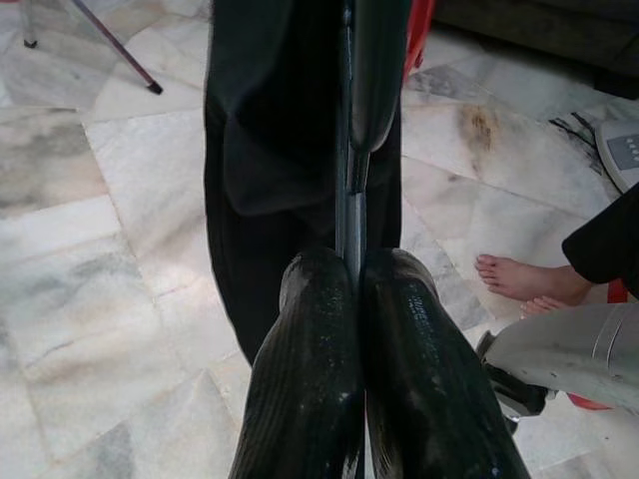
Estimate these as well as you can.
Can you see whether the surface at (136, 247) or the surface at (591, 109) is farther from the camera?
the surface at (591, 109)
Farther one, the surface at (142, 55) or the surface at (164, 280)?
the surface at (142, 55)
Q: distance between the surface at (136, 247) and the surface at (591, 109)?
130.0 cm
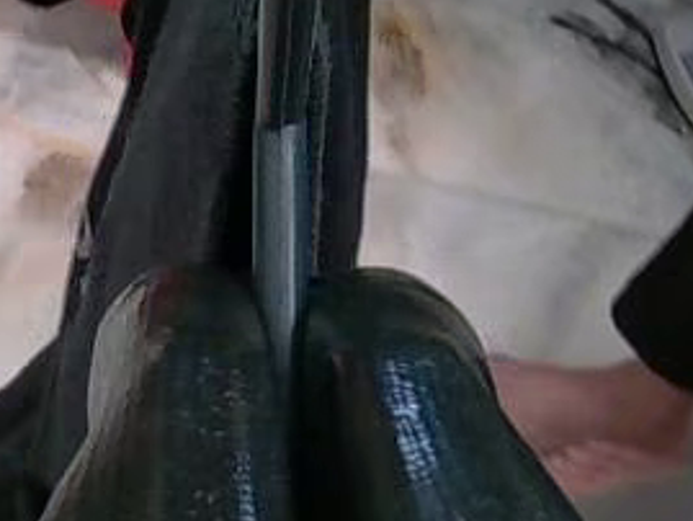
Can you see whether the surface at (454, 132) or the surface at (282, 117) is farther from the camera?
the surface at (454, 132)
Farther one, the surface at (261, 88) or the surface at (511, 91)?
the surface at (511, 91)
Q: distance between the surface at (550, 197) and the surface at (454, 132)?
12.4 cm
